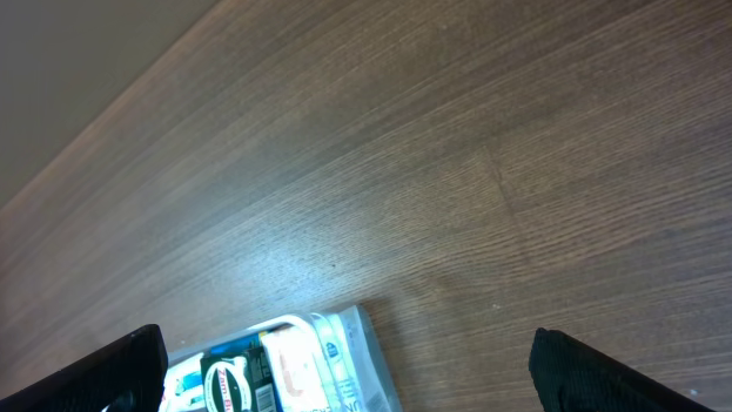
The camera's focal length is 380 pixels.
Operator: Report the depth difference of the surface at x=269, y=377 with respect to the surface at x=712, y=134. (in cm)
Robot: 7.7 centimeters farther.
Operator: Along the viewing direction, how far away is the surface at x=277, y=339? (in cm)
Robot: I'd estimate 31.1 centimeters.
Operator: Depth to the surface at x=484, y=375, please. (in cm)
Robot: The camera is 28.6 centimeters from the surface at x=484, y=375.
